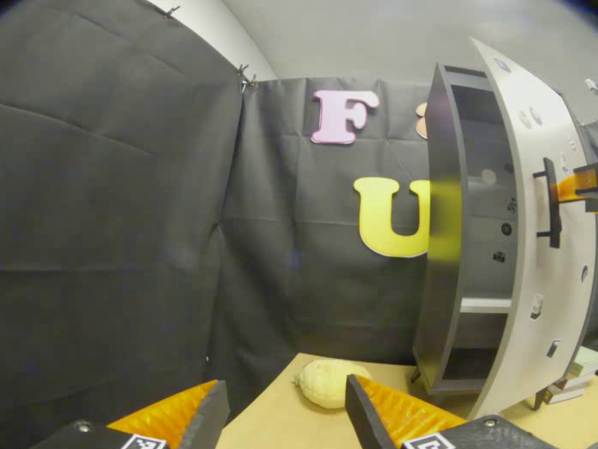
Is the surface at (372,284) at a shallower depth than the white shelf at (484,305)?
No.
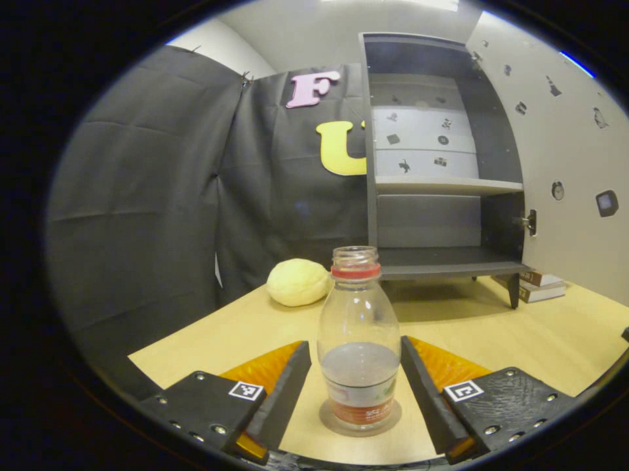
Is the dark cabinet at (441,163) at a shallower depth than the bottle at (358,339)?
No.
